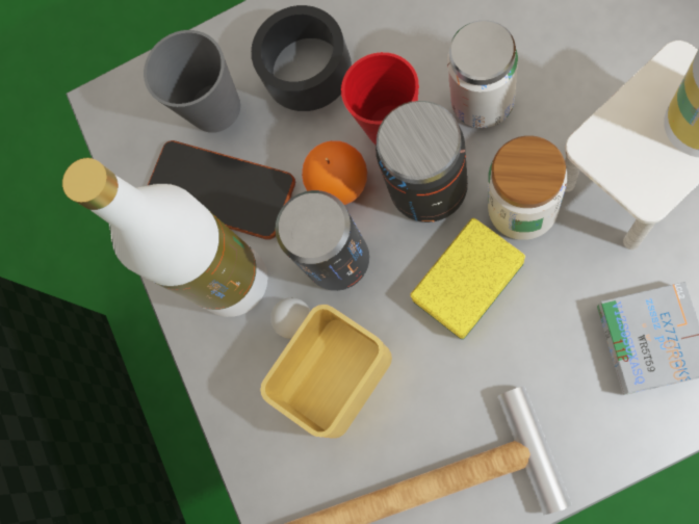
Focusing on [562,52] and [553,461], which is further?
[562,52]

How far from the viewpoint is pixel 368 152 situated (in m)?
0.81

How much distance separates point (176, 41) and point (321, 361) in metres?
0.35

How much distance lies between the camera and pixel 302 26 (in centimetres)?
82.5

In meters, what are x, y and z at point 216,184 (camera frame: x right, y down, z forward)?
(-0.138, -0.081, 0.816)

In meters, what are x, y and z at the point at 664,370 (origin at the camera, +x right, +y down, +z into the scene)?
(0.278, 0.096, 0.679)

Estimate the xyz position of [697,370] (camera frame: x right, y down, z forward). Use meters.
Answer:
(0.306, 0.096, 0.674)

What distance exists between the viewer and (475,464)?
68.9 cm

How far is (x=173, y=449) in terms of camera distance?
1470 mm

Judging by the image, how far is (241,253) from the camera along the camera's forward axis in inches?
27.91

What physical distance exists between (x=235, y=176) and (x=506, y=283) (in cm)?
30.1

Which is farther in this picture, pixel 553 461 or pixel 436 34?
pixel 436 34

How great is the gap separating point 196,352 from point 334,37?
34.8 cm

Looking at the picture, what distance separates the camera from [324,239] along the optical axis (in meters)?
0.66

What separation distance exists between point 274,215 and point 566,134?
30.6 centimetres

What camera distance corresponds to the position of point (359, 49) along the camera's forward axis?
83.5 cm

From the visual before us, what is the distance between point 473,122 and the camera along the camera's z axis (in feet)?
2.54

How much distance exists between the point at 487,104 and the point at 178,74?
322 millimetres

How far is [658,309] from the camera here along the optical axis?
2.270 feet

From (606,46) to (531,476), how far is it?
43.7cm
